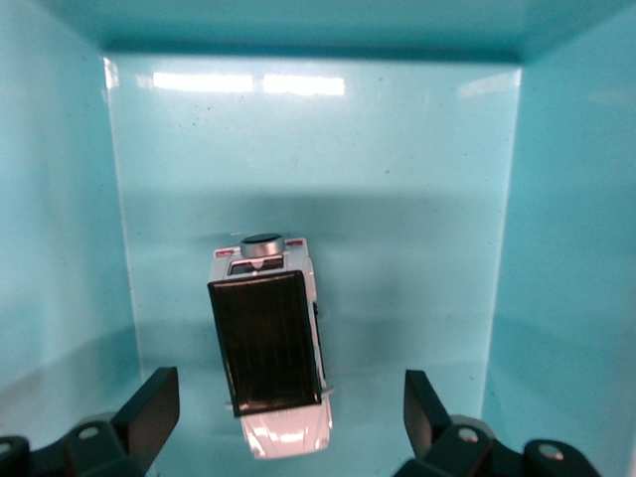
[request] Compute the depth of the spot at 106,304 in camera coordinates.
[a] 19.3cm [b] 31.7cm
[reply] [a] 19.3cm
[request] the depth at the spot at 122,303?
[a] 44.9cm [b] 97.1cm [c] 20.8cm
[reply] [c] 20.8cm
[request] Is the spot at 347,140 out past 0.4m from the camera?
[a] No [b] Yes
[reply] [a] No
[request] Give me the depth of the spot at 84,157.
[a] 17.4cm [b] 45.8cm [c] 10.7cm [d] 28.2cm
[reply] [a] 17.4cm
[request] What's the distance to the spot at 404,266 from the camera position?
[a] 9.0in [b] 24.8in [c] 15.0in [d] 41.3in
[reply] [a] 9.0in
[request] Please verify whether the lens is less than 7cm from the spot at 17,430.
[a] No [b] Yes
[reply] [a] No
